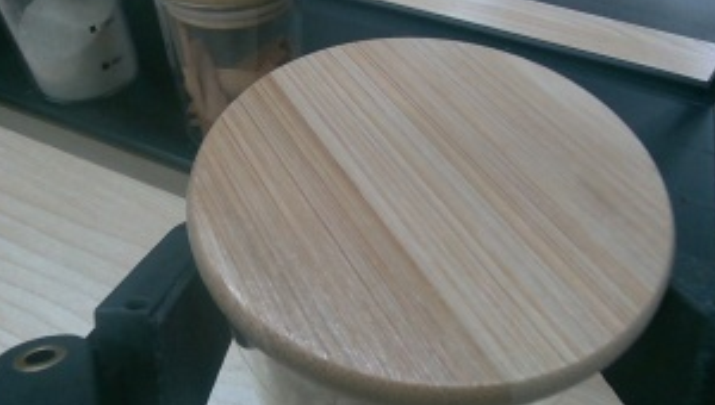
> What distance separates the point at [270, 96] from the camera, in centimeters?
8.6
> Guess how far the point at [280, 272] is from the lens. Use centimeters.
6.4
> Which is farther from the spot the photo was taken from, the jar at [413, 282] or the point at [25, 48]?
point at [25, 48]
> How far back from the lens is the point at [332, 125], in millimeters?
82
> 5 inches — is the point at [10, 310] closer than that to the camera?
No.
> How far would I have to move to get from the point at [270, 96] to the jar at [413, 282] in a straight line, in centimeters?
4.1
